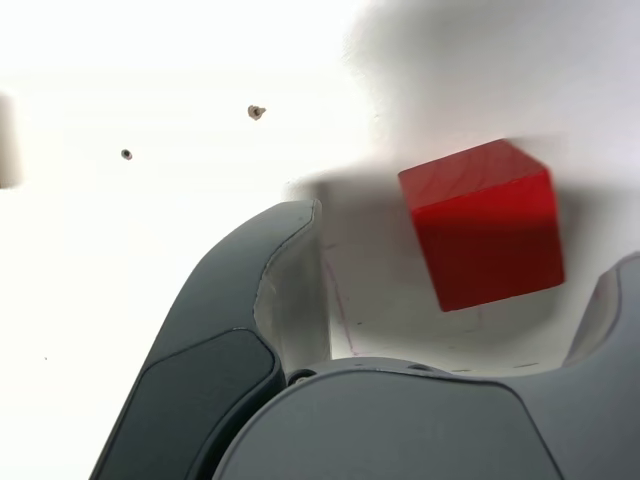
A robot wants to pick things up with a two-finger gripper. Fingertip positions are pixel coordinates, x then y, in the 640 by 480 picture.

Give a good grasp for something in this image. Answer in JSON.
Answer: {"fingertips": [[386, 237], [559, 184]]}

